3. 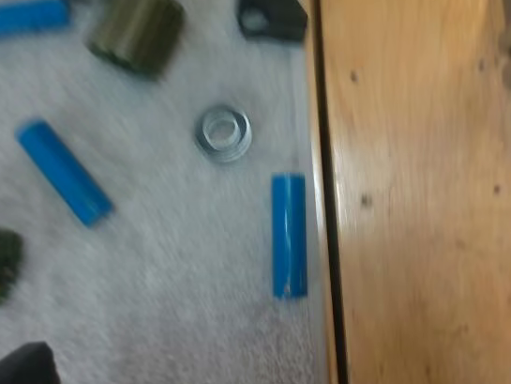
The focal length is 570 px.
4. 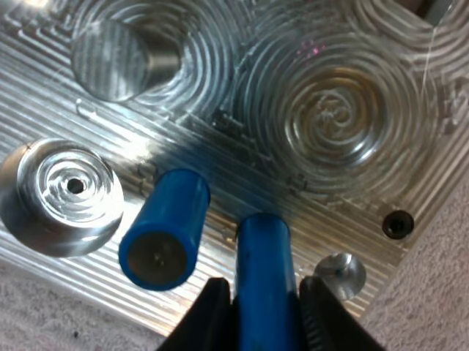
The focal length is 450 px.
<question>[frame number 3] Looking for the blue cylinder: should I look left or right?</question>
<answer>left</answer>
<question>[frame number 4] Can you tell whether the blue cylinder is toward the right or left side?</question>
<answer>left</answer>
